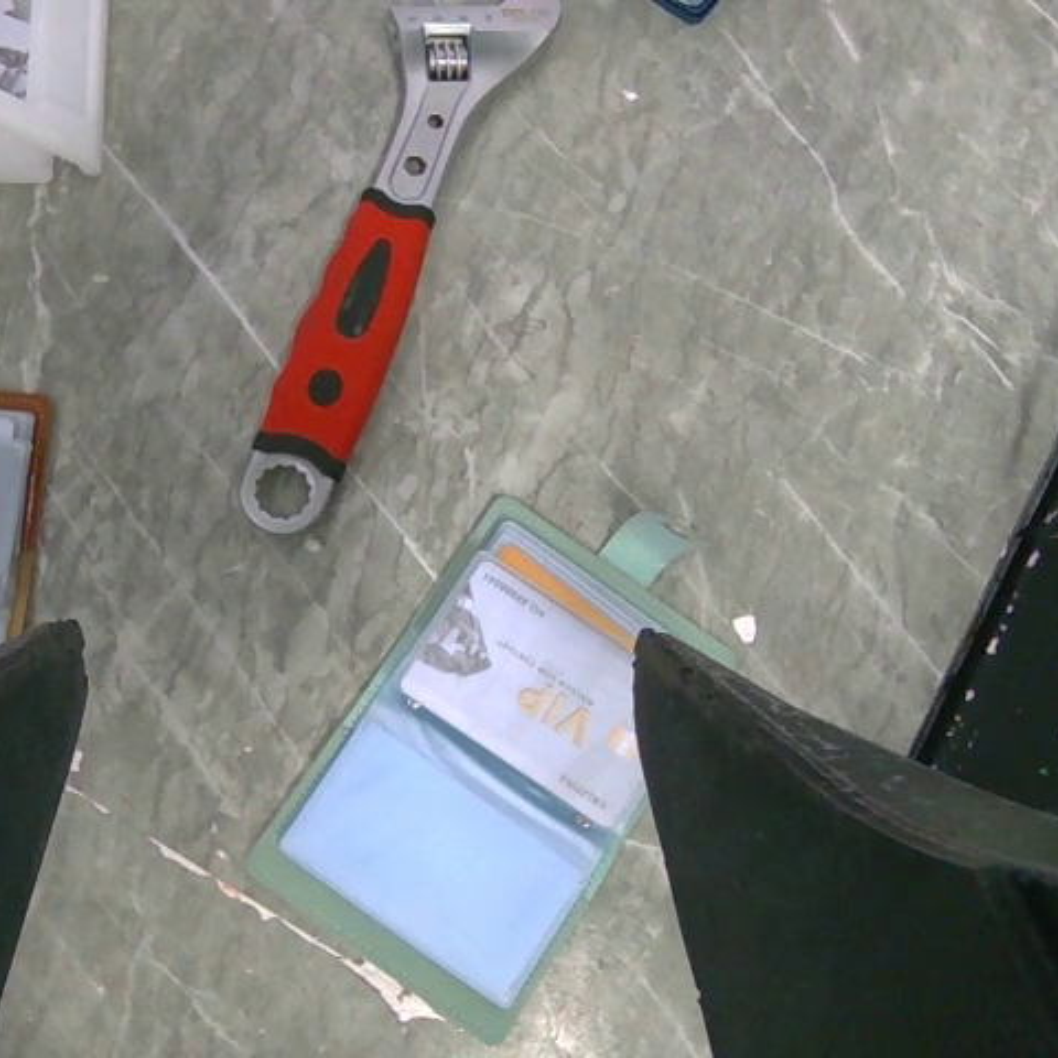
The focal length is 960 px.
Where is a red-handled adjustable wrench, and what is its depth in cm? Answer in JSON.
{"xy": [463, 45], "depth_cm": 37.1}
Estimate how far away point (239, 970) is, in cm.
32.0
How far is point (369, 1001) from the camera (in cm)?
32.0
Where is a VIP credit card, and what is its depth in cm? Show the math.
Location: (516, 671)
Edge pixels: (503, 760), (603, 611)
Size in pixels = sqrt((603 - 503)**2 + (760 - 611)**2) = 179 px
True size ~ 6.1 cm
Depth = focal length * true size / size in pixels = 960 * 6.1 / 179 = 32.7 cm
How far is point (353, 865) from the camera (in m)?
0.32
